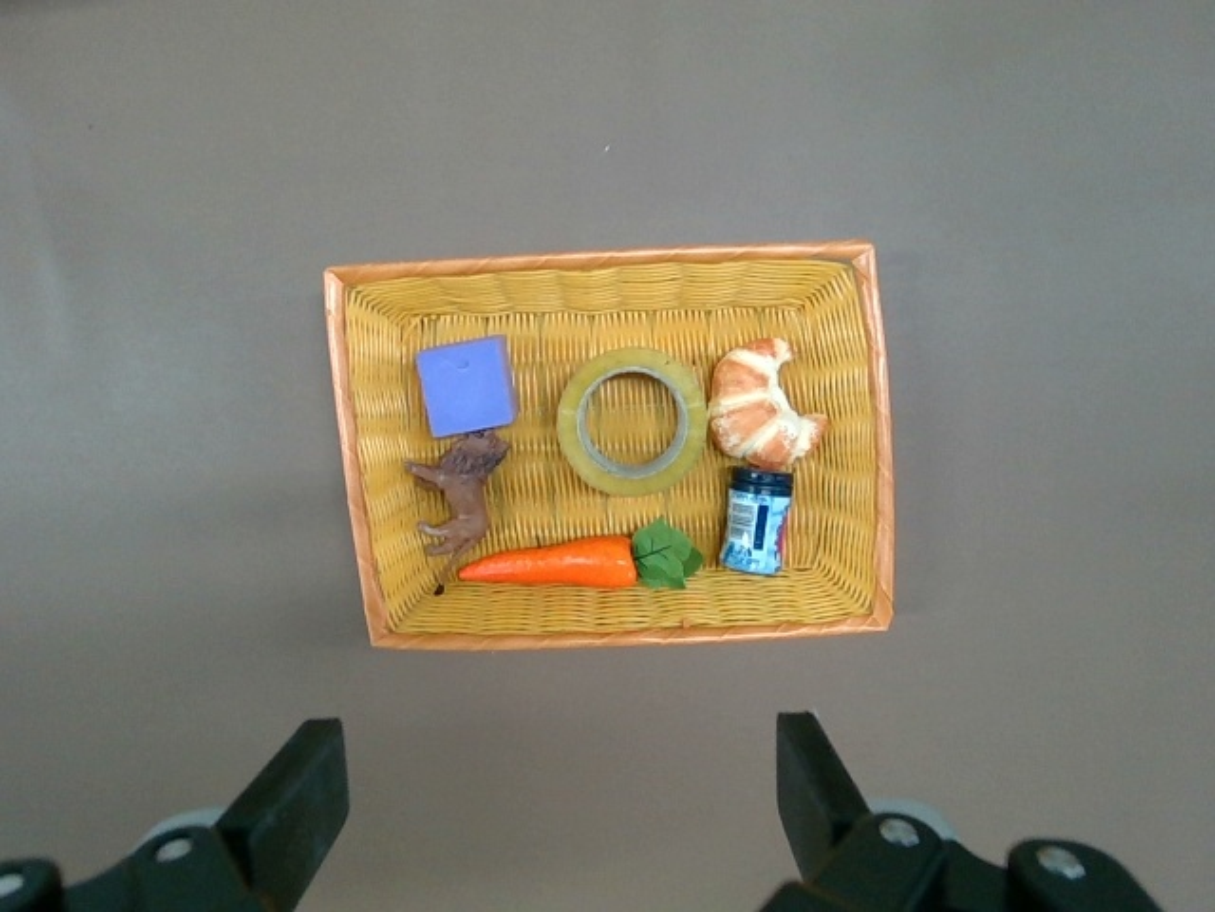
Prompt: Which is physically smaller: the tape, or the yellow tray at pixel (x=690, y=303)?
Response: The tape.

Prompt: With the yellow tray at pixel (x=690, y=303) as the fixed target, is the tape moved down or up in the image?
Response: Up.

